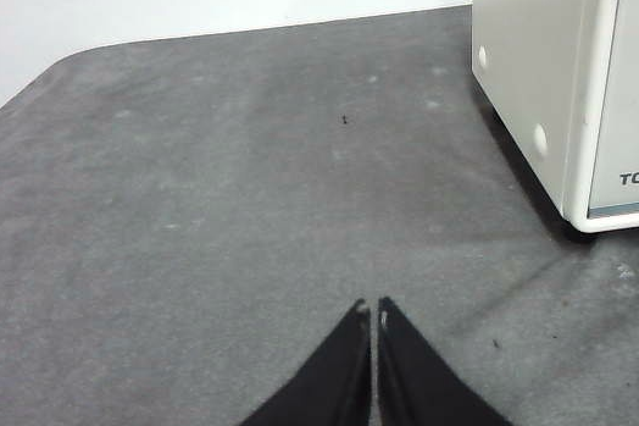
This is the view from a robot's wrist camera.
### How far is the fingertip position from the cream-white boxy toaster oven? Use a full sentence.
Distance from the claw tips to the cream-white boxy toaster oven is estimated at 15.6 centimeters.

